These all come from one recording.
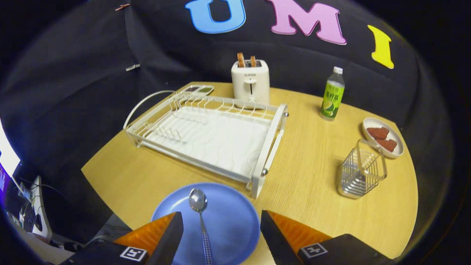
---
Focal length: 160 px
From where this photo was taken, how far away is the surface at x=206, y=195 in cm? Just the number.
27.8
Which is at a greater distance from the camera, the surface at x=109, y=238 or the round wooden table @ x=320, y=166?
surface at x=109, y=238
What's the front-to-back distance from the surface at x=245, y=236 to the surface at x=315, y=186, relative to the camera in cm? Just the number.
8.2
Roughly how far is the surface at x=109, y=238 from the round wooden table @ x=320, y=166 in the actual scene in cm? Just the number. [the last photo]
141.5
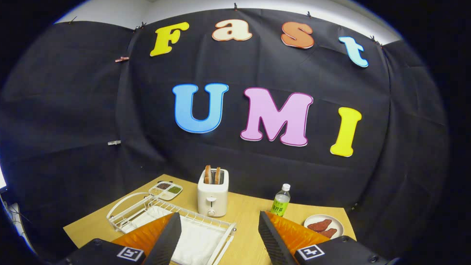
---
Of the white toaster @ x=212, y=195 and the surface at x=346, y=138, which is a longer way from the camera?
surface at x=346, y=138
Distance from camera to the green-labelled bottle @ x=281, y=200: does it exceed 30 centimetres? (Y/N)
Y
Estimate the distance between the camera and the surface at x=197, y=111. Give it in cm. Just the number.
83.3
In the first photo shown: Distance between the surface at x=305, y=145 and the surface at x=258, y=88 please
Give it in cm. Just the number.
25.2
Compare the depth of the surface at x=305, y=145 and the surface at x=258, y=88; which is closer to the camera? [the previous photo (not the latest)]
surface at x=305, y=145
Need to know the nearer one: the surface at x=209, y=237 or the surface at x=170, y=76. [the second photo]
surface at x=209, y=237
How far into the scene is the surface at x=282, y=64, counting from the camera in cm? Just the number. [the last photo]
72.4
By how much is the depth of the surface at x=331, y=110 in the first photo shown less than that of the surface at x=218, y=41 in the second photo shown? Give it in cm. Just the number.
28.9
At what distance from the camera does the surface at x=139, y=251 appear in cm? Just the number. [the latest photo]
5.1
